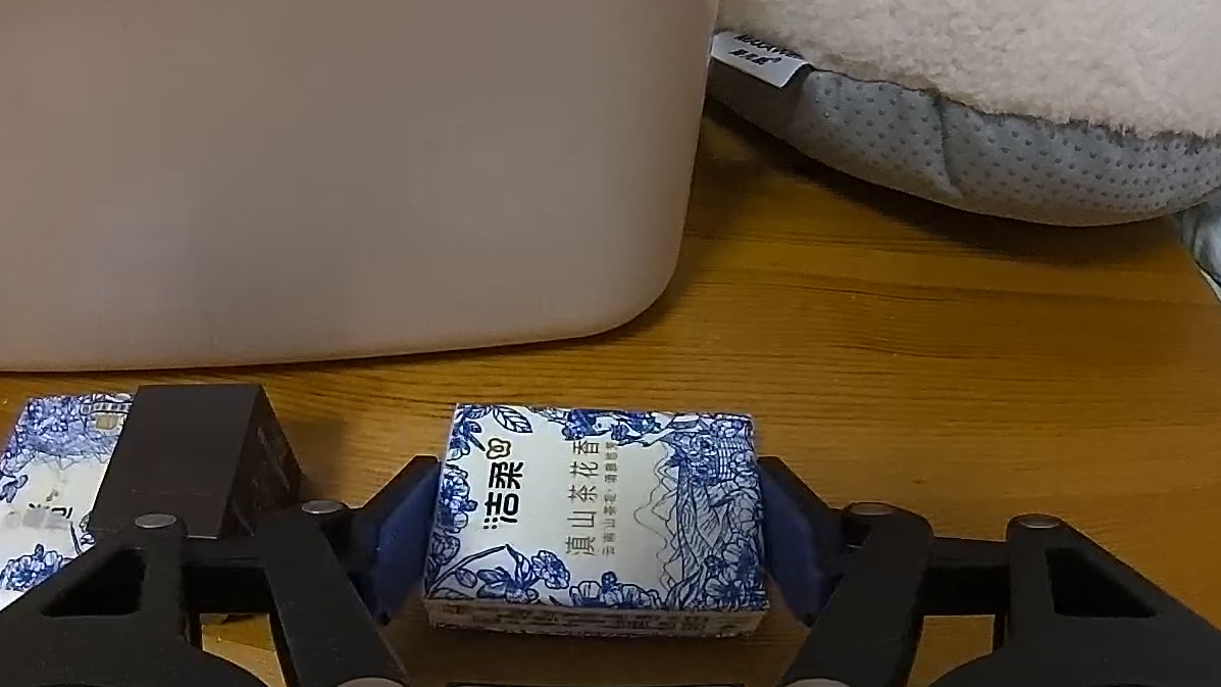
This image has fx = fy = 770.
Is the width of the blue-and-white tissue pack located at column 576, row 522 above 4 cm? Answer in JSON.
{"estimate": true}
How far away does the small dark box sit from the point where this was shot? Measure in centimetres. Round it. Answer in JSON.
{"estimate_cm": 14}
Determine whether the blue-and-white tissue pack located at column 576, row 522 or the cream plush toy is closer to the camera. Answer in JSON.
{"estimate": "blue-and-white tissue pack"}
